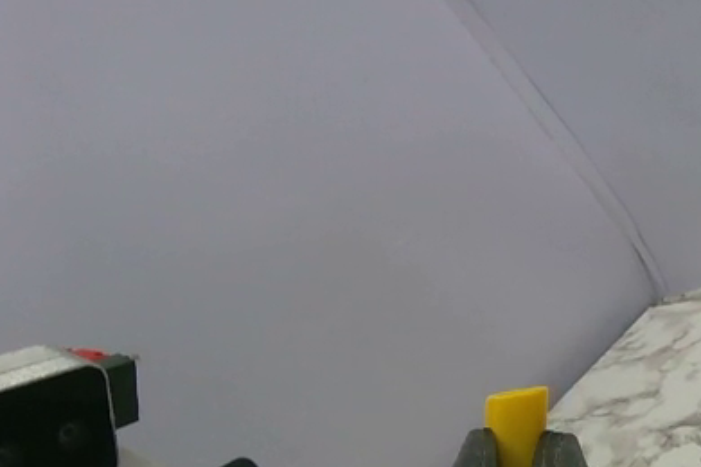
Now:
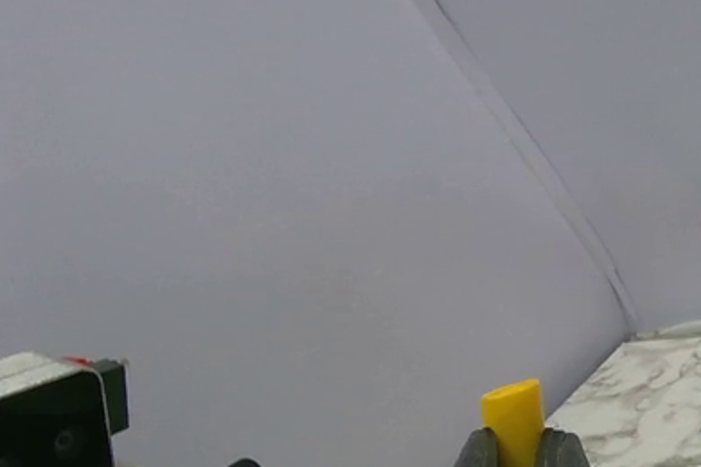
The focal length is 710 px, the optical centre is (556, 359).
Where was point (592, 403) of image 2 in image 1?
[617, 367]
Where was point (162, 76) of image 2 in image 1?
[182, 59]
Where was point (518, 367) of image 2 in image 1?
[543, 334]
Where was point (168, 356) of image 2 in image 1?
[199, 331]
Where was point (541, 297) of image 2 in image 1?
[565, 264]
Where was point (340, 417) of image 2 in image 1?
[368, 387]
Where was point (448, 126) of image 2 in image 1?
[464, 96]
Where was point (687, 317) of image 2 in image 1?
out of view
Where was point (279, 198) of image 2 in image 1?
[299, 174]
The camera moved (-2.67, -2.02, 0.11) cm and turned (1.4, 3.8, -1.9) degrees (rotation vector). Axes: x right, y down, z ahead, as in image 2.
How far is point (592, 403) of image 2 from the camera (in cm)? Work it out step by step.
In image 1: (617, 367)
Lens distortion: small
Without the rotation = (617, 367) rotated by (-1.4, -3.8, 1.9) degrees = (569, 386)
Parallax in x = 569 − 592 = -23 px
Pixels from centre = 569 − 556 = 13 px
Depth = (focal length × move right − pixels from centre × move ahead) ÷ parallax = (710 × (-2.67) − 13 × 0.11) ÷ (-23) = (-1895.7 − 1.43) ÷ (-23) = -1897.13 ÷ (-23) = 82.5 cm
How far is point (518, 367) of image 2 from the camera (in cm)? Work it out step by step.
In image 1: (543, 334)
Lens distortion: small
Without the rotation = (543, 334) rotated by (-1.4, -3.8, 1.9) degrees = (496, 350)
Parallax in x = 496 − 518 = -22 px
Pixels from centre = 496 − 556 = -60 px
Depth = (focal length × move right − pixels from centre × move ahead) ÷ parallax = (710 × (-2.67) − (-60) × 0.11) ÷ (-22) = (-1895.7 − (-6.6)) ÷ (-22) = -1889.1 ÷ (-22) = 85.9 cm
